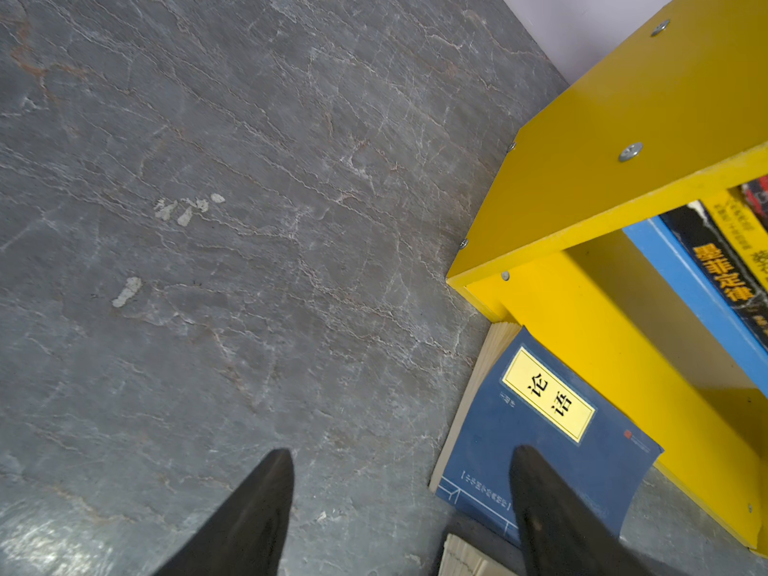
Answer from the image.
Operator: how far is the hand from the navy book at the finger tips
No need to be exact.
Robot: about 0.22 meters
